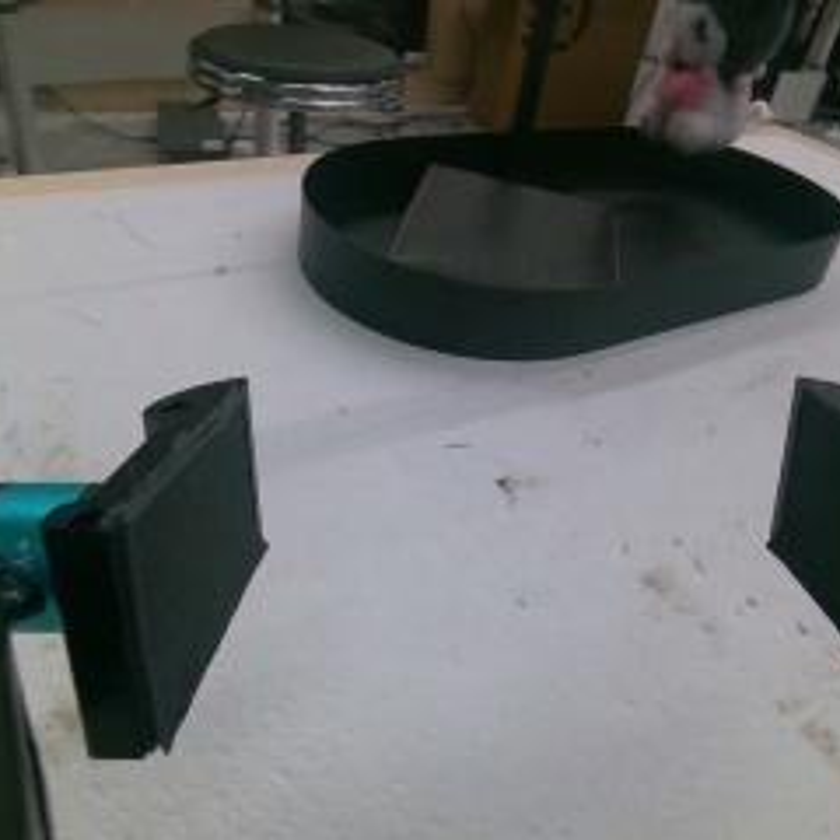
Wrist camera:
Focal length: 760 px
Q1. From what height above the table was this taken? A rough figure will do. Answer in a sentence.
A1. The lens's height over the table is 14 centimetres.

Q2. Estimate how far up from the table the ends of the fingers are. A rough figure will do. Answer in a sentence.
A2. To bring its tips level with the table, the hand must descend 8 centimetres.

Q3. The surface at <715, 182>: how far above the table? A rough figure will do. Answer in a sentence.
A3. Measured up from the table, the surface at <715, 182> is at 2 centimetres.

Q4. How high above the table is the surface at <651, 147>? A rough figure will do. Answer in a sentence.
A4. Measured up from the table, the surface at <651, 147> is at 3 centimetres.

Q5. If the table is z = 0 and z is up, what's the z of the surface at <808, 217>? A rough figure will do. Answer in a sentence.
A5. Measured up from the table, the surface at <808, 217> is at 2 centimetres.

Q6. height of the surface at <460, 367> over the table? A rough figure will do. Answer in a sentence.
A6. Relative to the table, the height of the surface at <460, 367> is 0 centimetres.

